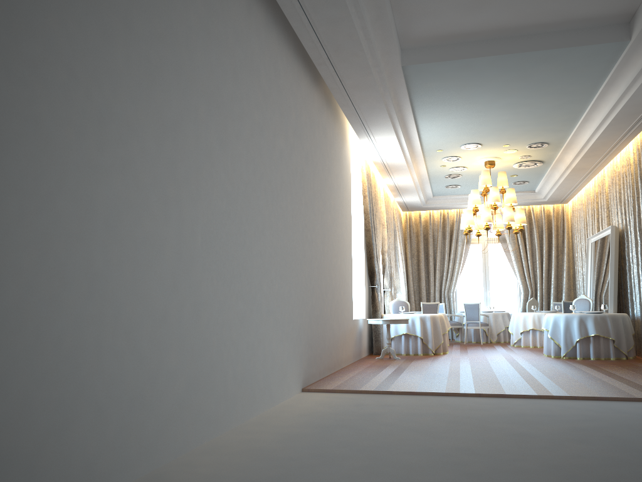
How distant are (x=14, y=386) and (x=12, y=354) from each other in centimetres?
14

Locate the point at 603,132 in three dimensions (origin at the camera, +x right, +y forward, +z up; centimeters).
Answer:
(505, 994, 194)

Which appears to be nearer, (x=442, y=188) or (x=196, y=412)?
(x=196, y=412)

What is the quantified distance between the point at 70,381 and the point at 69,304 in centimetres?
38

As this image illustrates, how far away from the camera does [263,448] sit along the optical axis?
4022mm

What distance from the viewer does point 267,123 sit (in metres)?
5.88

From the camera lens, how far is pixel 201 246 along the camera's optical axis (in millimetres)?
4258

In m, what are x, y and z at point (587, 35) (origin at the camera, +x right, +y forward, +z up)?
(3.46, 7.22, 2.67)

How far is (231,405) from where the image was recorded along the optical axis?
470 cm

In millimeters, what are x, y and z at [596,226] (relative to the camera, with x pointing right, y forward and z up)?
(6739, 13597, 360)

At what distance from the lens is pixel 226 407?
4.60 meters

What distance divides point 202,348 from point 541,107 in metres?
7.60

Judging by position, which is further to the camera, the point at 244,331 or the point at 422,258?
the point at 422,258

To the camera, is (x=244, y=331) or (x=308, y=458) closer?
(x=308, y=458)

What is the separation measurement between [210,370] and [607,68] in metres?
7.01

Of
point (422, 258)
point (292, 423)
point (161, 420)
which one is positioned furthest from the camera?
point (422, 258)

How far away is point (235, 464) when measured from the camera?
360 cm

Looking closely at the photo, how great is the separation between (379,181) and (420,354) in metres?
4.61

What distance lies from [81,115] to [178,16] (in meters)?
1.48

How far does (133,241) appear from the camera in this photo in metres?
3.36

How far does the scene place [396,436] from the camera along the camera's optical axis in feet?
14.3

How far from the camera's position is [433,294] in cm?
1738

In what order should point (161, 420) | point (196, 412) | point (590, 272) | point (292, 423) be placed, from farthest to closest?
point (590, 272)
point (292, 423)
point (196, 412)
point (161, 420)
